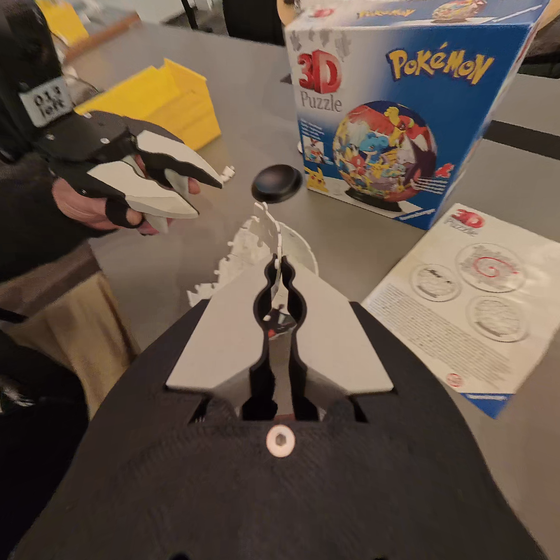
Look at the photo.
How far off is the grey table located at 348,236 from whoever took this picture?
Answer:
Close to 32.6 centimetres.
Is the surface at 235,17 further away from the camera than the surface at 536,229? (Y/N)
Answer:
Y.
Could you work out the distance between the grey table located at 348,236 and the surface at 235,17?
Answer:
140.9 centimetres or so.
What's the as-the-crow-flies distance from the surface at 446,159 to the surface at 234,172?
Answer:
About 34.3 centimetres.
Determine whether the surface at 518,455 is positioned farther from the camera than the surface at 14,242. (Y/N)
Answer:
N.
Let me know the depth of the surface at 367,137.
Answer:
25.7 centimetres or so.
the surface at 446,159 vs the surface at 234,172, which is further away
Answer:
Looks like the surface at 234,172.
